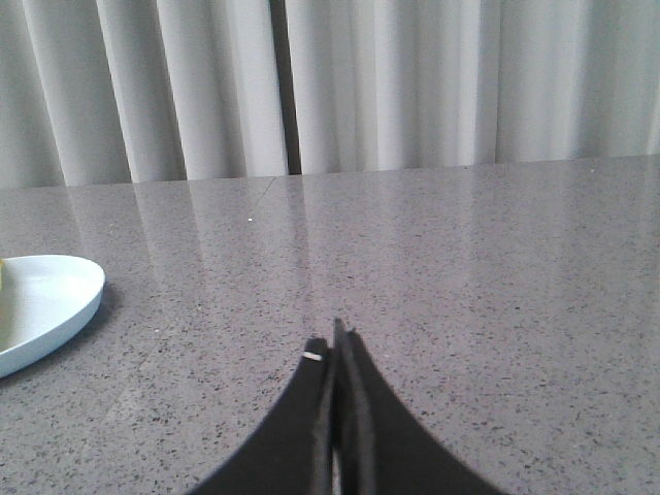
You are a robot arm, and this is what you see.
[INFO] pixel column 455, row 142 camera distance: 72.1 cm.
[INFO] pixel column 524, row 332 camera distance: 31.3 cm.
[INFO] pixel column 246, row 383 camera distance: 28.5 cm.
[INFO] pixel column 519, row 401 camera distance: 25.5 cm.
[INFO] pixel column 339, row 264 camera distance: 43.0 cm.
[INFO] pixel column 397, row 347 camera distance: 30.8 cm.
